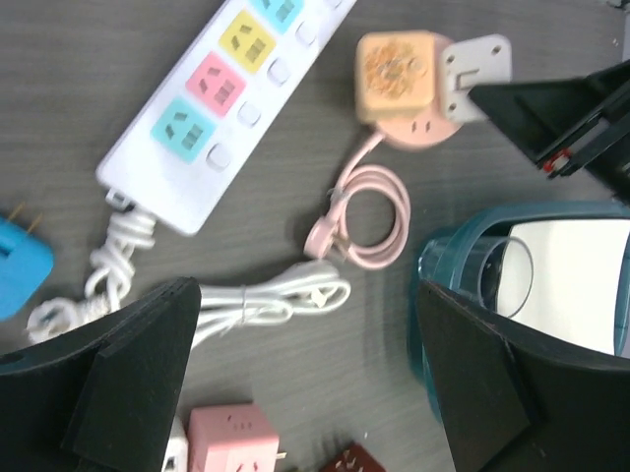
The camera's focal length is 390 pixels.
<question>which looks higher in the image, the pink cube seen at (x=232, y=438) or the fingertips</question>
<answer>the fingertips</answer>
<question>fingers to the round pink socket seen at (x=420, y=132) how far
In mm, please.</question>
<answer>about 250 mm</answer>
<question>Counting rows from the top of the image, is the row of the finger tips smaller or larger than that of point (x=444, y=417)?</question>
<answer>smaller</answer>
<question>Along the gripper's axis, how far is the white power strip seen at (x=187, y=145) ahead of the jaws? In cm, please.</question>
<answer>about 14.7 cm</answer>
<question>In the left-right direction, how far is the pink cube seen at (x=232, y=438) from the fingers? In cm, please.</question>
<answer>6.1 cm to the left</answer>
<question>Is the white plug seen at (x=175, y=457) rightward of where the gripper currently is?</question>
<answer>no</answer>
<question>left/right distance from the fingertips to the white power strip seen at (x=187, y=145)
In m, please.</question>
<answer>0.087 m to the left</answer>
